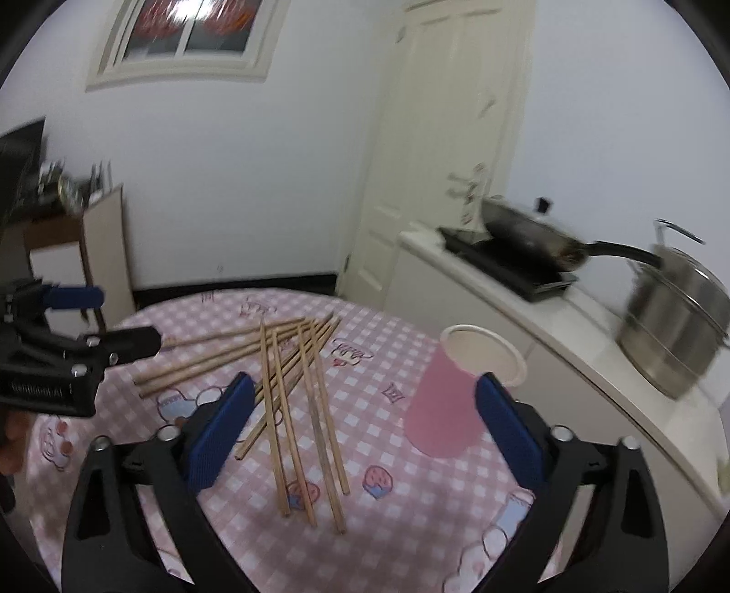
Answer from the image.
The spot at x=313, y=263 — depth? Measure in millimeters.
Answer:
Its depth is about 1802 mm.
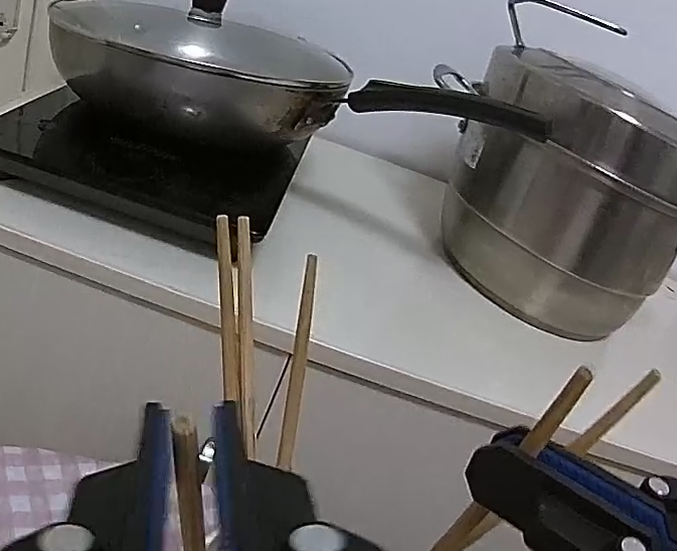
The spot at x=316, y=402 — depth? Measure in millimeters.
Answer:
Its depth is about 477 mm.
